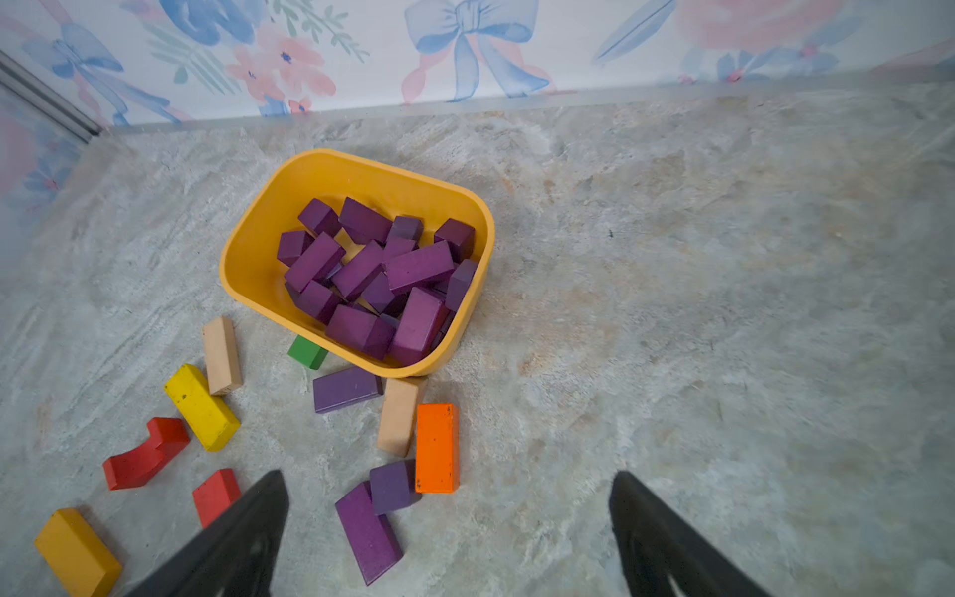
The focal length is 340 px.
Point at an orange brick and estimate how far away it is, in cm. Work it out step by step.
Position in the image: (439, 477)
Edges: (417, 449), (457, 448)
Apparent size = √((457 - 417)² + (449 - 448)²) = 40 px
Physical size ≈ 3.1 cm
Depth = focal length × physical size / apparent size = 340 × 3.1 / 40 = 26.4 cm
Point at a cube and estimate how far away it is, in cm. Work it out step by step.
Position in the image: (455, 231)
Edges: (443, 224), (472, 252)
Apparent size = √((472 - 443)² + (252 - 224)²) = 40 px
Physical size ≈ 3.5 cm
Depth = focal length × physical size / apparent size = 340 × 3.5 / 40 = 29.8 cm
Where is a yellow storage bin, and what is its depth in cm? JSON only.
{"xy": [326, 175], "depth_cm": 35.6}
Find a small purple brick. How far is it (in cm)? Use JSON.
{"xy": [369, 533], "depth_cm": 26.1}
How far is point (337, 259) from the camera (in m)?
0.343
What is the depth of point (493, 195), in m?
0.369
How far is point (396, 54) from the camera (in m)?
0.380
